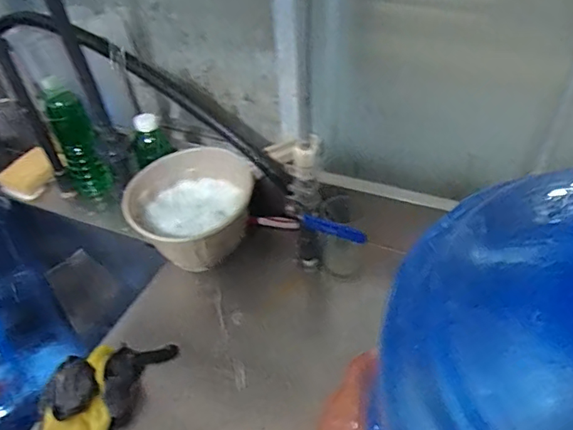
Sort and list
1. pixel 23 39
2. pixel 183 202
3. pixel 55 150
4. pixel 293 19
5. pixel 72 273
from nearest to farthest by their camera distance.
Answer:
pixel 293 19 < pixel 183 202 < pixel 23 39 < pixel 55 150 < pixel 72 273

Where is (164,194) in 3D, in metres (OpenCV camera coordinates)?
(-0.186, -0.032, 0.758)

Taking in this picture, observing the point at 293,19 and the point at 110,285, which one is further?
the point at 110,285

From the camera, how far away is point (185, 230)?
0.707 metres

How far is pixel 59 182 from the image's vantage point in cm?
86.1

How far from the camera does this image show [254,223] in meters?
0.771

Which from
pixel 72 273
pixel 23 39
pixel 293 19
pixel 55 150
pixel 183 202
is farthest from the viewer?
pixel 72 273

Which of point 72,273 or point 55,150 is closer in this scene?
point 55,150

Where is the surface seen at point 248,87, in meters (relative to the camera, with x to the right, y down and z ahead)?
(-0.063, -0.212, 0.825)

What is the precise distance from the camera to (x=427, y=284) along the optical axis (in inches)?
10.48

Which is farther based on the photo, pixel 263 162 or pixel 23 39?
pixel 23 39

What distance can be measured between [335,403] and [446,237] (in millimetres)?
139

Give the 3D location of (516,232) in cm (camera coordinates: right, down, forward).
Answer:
(11.8, 0.9, 25.5)

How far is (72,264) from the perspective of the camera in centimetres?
112.2

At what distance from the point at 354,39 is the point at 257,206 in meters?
0.294

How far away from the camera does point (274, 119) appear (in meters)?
0.832

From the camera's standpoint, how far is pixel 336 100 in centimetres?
73.0

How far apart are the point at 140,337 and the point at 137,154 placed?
0.277m

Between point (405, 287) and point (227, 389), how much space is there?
388 millimetres

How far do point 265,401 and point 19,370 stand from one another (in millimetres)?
460

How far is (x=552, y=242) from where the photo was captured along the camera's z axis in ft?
0.817

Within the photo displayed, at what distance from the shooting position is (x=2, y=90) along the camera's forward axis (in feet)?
3.808

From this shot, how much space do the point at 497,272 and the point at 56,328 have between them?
798 millimetres
